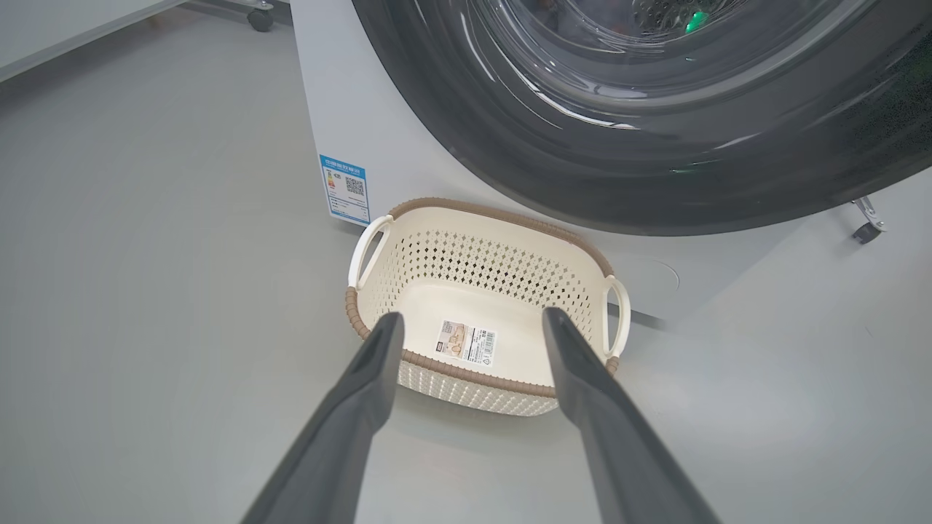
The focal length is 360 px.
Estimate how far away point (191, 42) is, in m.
0.819
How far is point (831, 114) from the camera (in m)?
0.258
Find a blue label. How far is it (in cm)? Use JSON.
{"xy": [344, 188], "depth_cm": 49.2}
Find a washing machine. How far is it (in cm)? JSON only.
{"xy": [328, 95], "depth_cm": 39.4}
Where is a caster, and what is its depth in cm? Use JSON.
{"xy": [866, 232], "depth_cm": 81.5}
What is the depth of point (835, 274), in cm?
72.9
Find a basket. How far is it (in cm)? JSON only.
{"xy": [480, 255], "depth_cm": 49.3}
